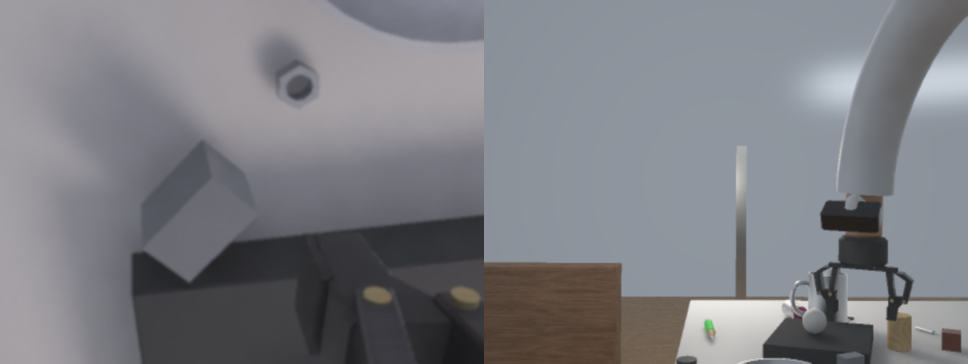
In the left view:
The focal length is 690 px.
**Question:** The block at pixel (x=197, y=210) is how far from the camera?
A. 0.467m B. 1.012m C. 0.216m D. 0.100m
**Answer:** C

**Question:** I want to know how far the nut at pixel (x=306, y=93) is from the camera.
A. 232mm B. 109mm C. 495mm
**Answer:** A

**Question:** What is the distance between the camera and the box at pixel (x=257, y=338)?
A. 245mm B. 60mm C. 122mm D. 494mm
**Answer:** A

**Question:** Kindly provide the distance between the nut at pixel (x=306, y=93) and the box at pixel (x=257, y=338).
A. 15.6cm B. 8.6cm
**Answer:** B

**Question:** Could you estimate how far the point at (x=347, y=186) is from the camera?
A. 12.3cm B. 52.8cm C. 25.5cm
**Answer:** C

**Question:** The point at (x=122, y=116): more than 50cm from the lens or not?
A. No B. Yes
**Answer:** A

